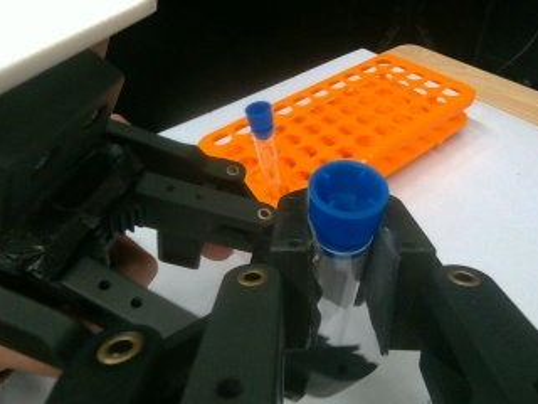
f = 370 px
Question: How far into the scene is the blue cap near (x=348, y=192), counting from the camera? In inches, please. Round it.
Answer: 4 in.

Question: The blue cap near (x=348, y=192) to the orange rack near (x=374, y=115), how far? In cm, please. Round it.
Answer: 26 cm.

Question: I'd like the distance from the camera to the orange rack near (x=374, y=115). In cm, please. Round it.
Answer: 33 cm.

